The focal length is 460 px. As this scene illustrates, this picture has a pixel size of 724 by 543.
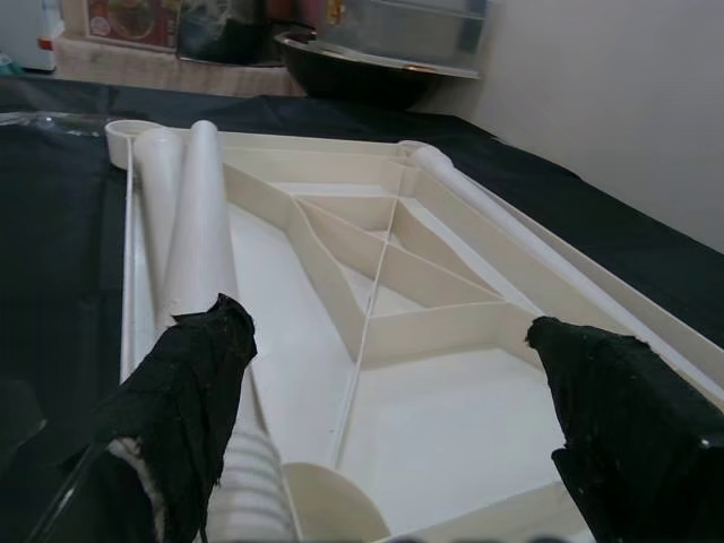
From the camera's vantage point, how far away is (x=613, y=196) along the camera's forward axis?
713 millimetres

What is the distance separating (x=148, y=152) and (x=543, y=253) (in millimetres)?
348

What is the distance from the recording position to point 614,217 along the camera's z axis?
591mm

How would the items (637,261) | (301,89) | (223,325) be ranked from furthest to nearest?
1. (301,89)
2. (637,261)
3. (223,325)

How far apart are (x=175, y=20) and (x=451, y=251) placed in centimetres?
97.9

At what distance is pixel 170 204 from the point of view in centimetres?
32.3

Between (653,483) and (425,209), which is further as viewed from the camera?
(425,209)

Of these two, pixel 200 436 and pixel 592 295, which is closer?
pixel 200 436

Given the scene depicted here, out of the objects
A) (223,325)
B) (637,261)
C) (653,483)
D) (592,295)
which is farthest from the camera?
(637,261)

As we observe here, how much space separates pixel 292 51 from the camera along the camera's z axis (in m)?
0.883

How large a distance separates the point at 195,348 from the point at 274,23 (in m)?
1.261

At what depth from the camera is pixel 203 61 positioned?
1.039m

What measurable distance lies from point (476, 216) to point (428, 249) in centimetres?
7.5

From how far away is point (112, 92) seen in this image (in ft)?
2.224

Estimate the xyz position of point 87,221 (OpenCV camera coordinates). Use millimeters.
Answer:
(-211, -39, 345)

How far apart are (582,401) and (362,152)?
0.484m

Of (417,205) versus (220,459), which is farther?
(417,205)

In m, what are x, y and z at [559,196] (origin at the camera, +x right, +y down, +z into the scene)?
(0.263, -0.104, 0.628)

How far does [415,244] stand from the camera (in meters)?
0.396

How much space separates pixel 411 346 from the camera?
265mm

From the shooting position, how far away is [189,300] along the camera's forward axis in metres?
0.208

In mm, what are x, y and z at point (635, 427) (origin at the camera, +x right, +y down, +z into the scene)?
(41, 24, 70)

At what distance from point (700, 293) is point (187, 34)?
1076 mm
